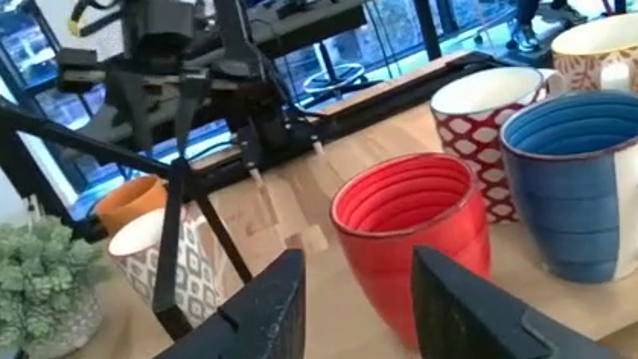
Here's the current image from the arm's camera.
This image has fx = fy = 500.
> To slide the blue mug at pixel (593, 177) horizontally in the image until it touches the red mug at pixel (410, 204), which way does the blue mug at pixel (593, 177) move, right or left?
a) left
b) right
a) left
> If the gripper shifted slightly left, as seen from its camera, would its distance to the red mug at pixel (410, 204) become smaller or larger?
a) larger
b) smaller
a) larger
> From the camera's view, to which side is the blue mug at pixel (593, 177) displaced from the gripper, left or right?
a) right
b) left
a) right
